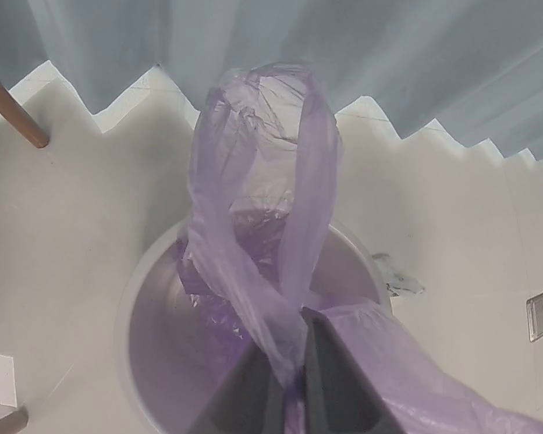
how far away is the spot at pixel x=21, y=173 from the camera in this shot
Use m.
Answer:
about 0.397 metres
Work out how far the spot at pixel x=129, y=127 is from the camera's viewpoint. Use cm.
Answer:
about 45.8 centimetres
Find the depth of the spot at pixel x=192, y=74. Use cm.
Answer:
about 37.4 centimetres
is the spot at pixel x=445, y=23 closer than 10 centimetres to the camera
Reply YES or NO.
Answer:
NO
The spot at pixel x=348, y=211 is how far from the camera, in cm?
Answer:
about 53.4 centimetres
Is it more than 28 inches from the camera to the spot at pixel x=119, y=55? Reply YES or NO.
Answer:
NO
